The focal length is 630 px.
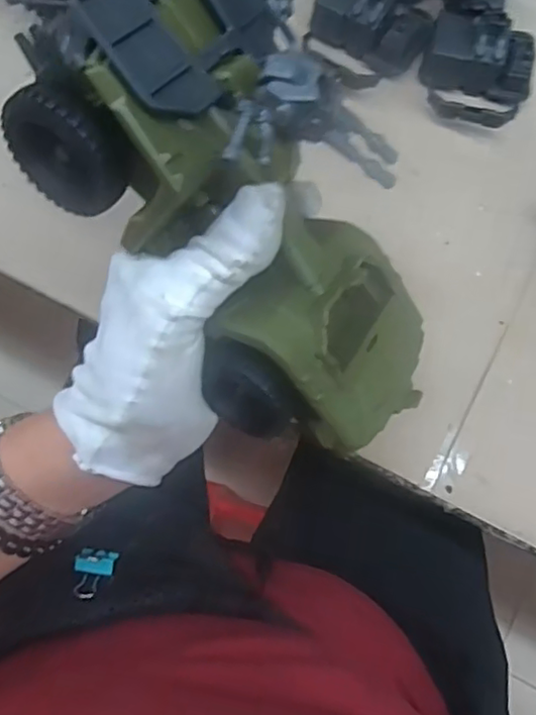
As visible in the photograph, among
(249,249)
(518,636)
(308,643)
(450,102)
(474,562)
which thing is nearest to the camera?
(249,249)

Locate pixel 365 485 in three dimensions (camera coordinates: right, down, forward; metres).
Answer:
(0.073, 0.095, 0.476)

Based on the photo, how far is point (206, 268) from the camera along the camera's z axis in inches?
8.49

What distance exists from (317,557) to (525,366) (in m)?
0.211

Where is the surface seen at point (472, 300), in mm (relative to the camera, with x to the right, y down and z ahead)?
(121, -34, 372)

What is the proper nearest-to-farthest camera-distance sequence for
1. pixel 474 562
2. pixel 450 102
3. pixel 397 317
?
pixel 397 317, pixel 450 102, pixel 474 562

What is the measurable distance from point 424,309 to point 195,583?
0.201m

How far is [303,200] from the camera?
0.876 feet

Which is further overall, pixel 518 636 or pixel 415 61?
pixel 518 636

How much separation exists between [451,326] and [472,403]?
46mm

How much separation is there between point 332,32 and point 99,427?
30.2cm

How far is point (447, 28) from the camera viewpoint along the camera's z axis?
1.242 ft

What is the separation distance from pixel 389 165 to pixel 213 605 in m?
0.244

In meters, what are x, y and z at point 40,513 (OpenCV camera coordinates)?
(-0.092, 0.063, 0.260)

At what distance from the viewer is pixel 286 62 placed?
180mm

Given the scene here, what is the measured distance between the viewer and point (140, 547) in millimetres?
349

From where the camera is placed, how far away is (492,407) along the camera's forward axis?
14.11 inches

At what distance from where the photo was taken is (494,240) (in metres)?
0.378

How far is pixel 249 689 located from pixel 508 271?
0.863 ft

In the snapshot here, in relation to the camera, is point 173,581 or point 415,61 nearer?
point 173,581

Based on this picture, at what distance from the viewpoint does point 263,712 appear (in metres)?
0.254

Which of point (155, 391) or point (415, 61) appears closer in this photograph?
point (155, 391)

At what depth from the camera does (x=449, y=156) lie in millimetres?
389
